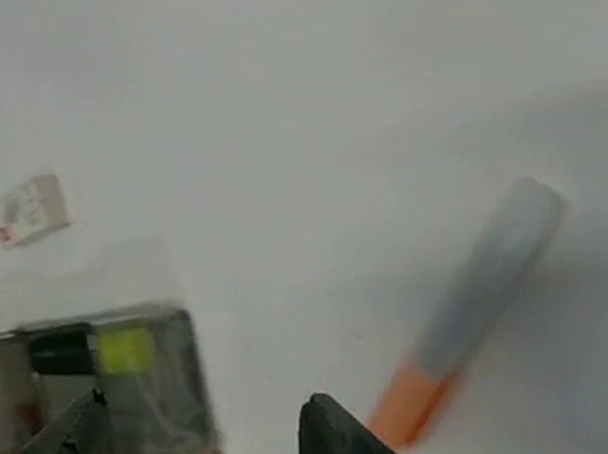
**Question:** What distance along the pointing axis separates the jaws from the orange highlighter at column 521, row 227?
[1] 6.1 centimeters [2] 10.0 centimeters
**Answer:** 2

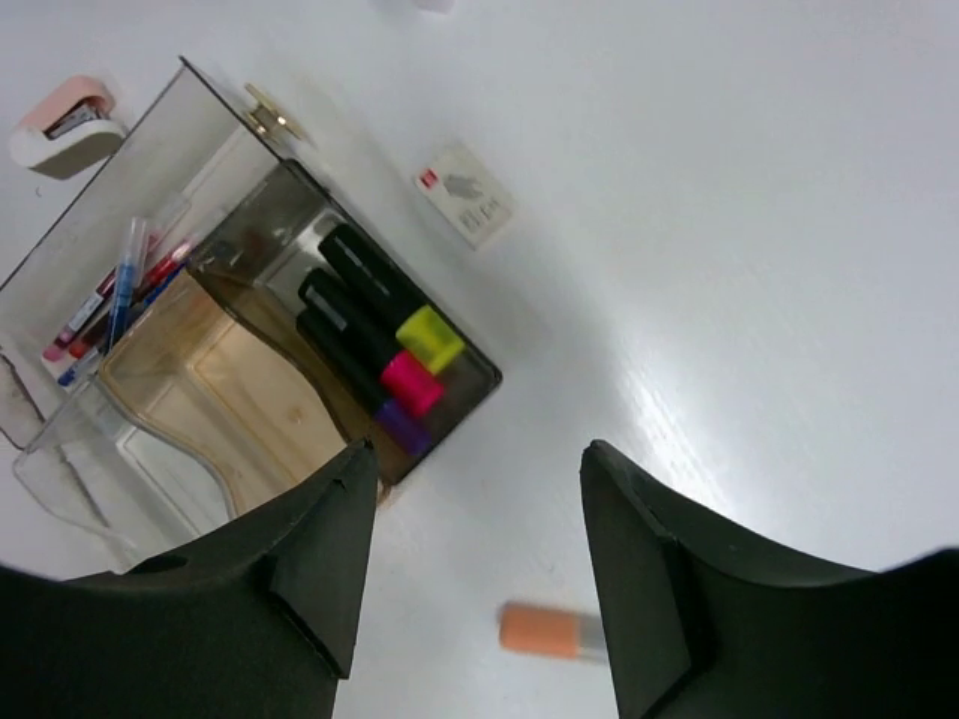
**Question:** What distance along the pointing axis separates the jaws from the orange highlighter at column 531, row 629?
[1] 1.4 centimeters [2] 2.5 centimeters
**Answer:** 2

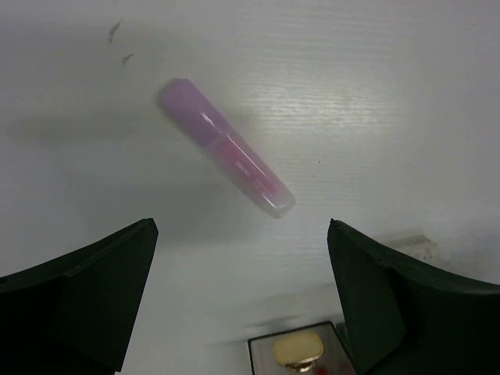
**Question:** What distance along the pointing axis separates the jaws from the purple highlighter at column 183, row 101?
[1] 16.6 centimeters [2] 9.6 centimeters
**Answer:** 2

